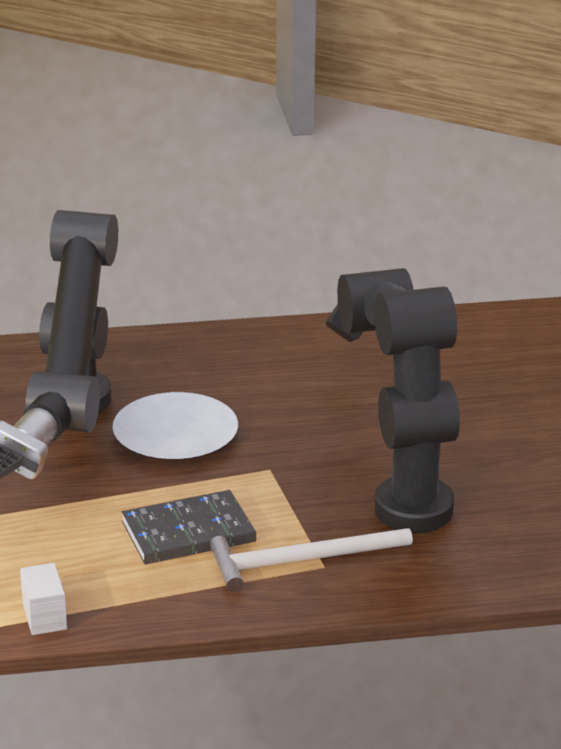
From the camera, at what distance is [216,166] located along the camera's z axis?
594.0cm

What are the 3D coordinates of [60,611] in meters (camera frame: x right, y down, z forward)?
(-0.317, 0.341, 2.853)

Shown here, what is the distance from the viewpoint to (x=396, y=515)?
10.100ft

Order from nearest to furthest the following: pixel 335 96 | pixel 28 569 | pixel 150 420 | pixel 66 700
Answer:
pixel 28 569
pixel 150 420
pixel 66 700
pixel 335 96

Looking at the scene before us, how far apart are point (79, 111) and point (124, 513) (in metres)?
3.39

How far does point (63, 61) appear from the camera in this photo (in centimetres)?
666.4

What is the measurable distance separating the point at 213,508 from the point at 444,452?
42.8cm

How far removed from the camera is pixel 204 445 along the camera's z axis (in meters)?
3.29

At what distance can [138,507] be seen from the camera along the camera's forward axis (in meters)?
3.11

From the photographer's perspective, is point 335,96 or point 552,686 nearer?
point 552,686

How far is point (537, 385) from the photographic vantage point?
3.48 meters

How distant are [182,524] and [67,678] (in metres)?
0.91

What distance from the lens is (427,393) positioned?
9.852ft

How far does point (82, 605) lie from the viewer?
2.92m

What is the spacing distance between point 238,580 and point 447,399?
1.381 feet

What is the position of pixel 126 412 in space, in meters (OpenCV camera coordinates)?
(-0.262, 0.065, 3.360)

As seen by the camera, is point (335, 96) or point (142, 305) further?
point (335, 96)
